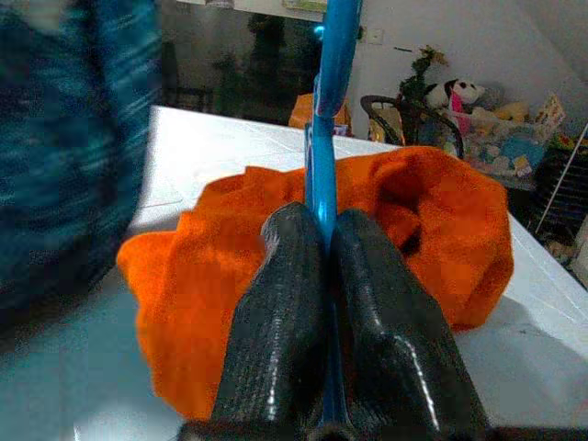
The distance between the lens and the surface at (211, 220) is 16.7 centimetres.
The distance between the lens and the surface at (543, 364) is 26.8 centimetres.
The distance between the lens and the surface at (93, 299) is 25.4 centimetres.
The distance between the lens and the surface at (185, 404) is 15.3 centimetres.
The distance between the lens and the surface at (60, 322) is 23.6 centimetres.
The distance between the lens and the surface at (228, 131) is 72.3 centimetres.
